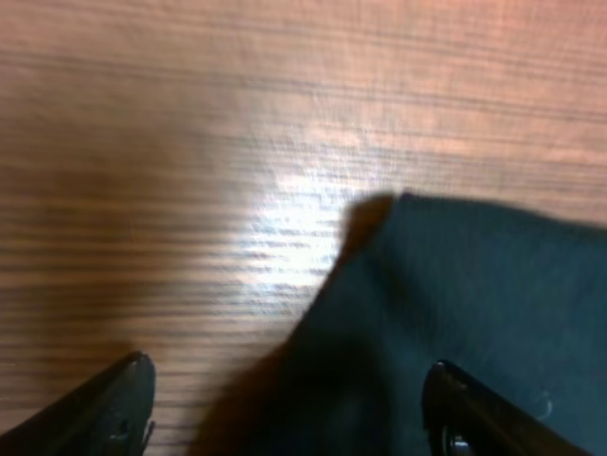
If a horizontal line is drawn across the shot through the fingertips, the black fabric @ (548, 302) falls above it.
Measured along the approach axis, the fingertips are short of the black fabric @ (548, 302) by 3.6 centimetres.
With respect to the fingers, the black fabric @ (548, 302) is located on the right.
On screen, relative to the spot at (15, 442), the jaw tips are higher.
